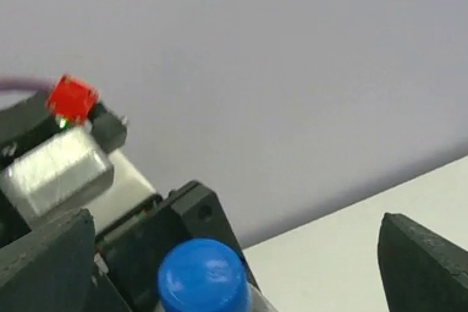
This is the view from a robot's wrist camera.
Suppose a light puff of air blows the red connector slightly toward the camera's right. Do the red connector and the blue cap located at (x=201, y=279) end up further apart or closer together?
=> closer together
A scanner reads this picture one horizontal line at a time, beginning with the top line. Which of the blue cap located at (x=201, y=279) or the red connector does it reach first?
=> the red connector
Counting items across the picture from one side, which side, left or right, should you count from for the blue cap located at (x=201, y=279) to be counted before the red connector?
=> right
If objects in the photo were listed from top to bottom, which of the blue cap located at (x=201, y=279) or the red connector would come earlier?
=> the red connector
